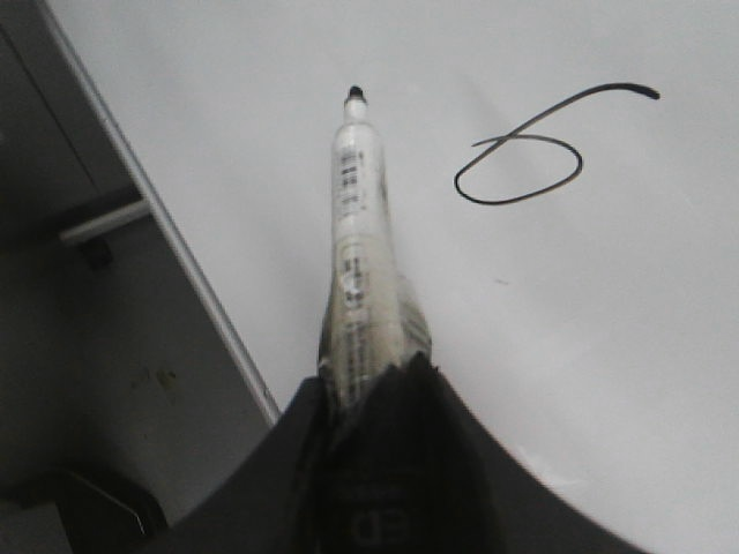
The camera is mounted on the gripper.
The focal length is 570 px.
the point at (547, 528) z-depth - 6.5 centimeters
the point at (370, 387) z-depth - 10.5 centimeters
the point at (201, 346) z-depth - 111.7 centimeters
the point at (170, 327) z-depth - 112.7 centimeters
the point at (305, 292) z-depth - 34.3 centimeters
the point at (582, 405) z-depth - 24.2 centimeters
